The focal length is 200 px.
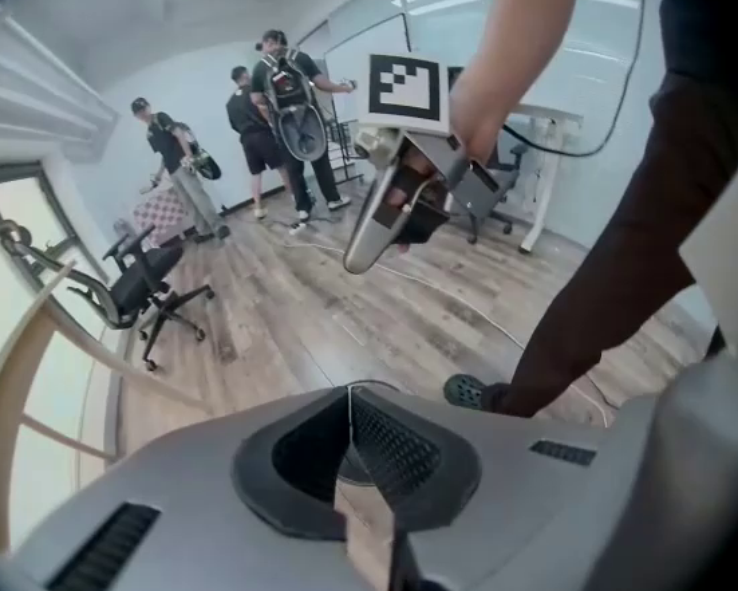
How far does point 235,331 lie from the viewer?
94.5 cm

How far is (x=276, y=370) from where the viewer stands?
782 millimetres

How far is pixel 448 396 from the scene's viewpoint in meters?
0.639

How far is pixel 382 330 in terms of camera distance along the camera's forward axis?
886mm

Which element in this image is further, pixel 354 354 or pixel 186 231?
pixel 186 231

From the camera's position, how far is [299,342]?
878 mm

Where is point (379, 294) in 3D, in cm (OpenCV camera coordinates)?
(5.6, -0.7, 104.4)

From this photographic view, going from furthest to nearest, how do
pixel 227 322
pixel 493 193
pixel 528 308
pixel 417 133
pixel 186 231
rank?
pixel 186 231 > pixel 227 322 > pixel 528 308 > pixel 493 193 > pixel 417 133

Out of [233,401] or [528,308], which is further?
[528,308]

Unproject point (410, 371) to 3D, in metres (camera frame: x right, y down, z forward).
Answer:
(0.159, 0.289, 0.740)

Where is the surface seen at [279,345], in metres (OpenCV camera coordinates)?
(-0.413, 0.235, 0.871)

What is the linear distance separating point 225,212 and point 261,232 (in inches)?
55.32

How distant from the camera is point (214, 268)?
1.456 meters

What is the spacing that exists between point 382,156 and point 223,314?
1290mm

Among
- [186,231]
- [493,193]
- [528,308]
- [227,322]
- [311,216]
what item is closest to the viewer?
[493,193]

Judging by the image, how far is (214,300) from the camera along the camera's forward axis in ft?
3.764

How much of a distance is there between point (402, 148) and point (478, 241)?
1.403 m

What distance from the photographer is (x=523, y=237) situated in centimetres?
128.3

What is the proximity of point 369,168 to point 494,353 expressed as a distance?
2770 millimetres

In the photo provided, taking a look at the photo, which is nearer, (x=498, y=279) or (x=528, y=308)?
(x=528, y=308)

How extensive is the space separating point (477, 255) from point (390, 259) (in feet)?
1.817

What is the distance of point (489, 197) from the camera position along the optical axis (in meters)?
0.162

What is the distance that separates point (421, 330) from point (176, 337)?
4.714ft
